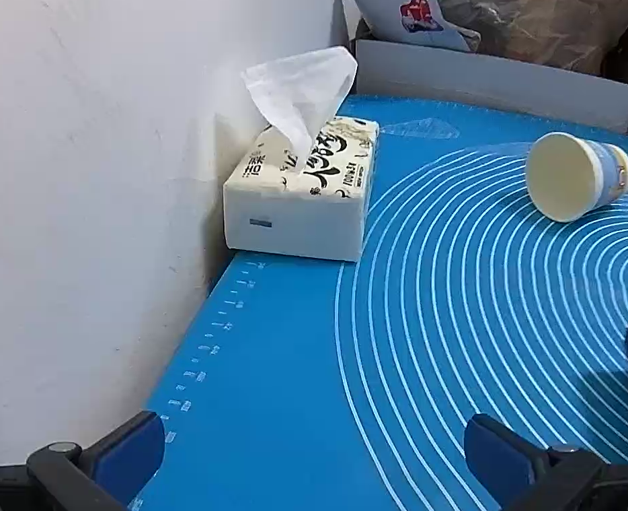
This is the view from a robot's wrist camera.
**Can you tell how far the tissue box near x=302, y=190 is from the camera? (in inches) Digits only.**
11.8

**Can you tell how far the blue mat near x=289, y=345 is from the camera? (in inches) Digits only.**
10.6

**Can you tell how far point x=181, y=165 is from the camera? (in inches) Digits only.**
11.2

